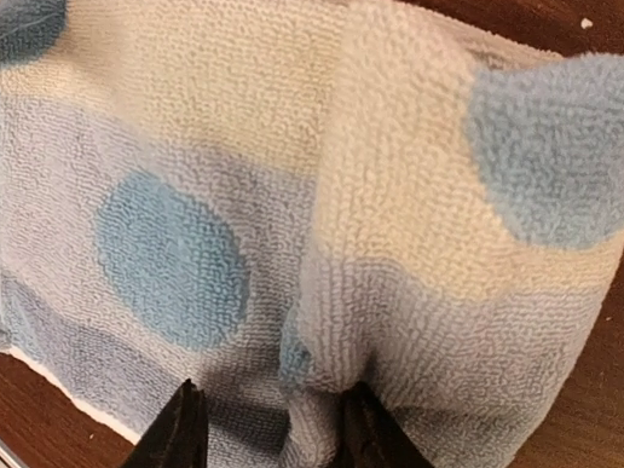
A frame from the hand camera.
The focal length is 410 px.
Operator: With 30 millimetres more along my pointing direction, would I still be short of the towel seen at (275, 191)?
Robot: no
